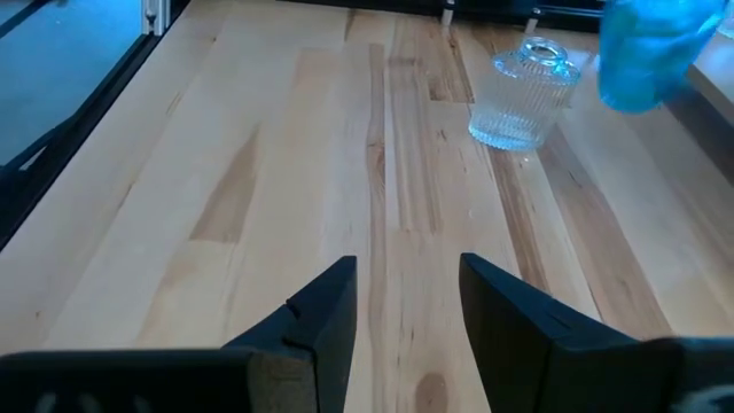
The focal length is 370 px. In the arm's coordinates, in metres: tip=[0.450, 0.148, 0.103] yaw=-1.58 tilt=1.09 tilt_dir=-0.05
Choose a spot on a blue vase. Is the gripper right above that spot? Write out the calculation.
Blue vase: at (656, 33)
Spot straight below the gripper: (380, 383)
Error right in the image ~ 0.177 m
Error up in the image ~ 0.190 m
Image right, in the arm's axes = (cos(yaw), sin(yaw)) = (cos(-1.58), sin(-1.58)) = (-0.009, -1.000)
Image up, in the arm's axes = (-sin(yaw), cos(yaw)) = (1.000, -0.009)
Move = error right * image right + error up * image up = 0.177 * (-0.009, -1.000) + 0.190 * (1.000, -0.009) = (0.188, -0.179) m
New position = tip + move = (0.450, 0.148) + (0.188, -0.179) = (0.638, -0.031) m
Length of the move = sqrt(0.188**2 + (-0.179)**2) = 0.260 m
Lined up (within 0.02 m)? 0.260 >= 0.02, so no
